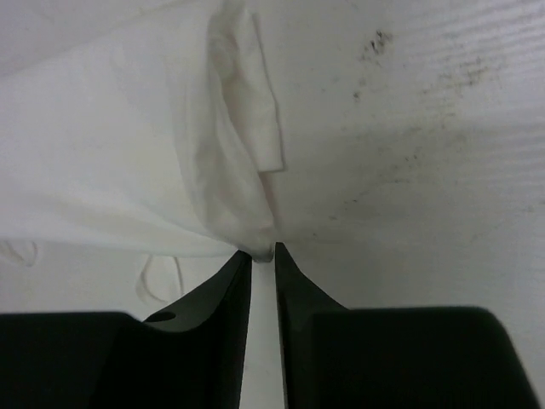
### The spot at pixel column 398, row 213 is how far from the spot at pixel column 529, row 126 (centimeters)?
roughly 4.8 centimetres

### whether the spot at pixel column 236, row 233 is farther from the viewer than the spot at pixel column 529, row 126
Yes.

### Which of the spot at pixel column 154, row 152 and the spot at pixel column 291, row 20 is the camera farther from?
It's the spot at pixel column 154, row 152.

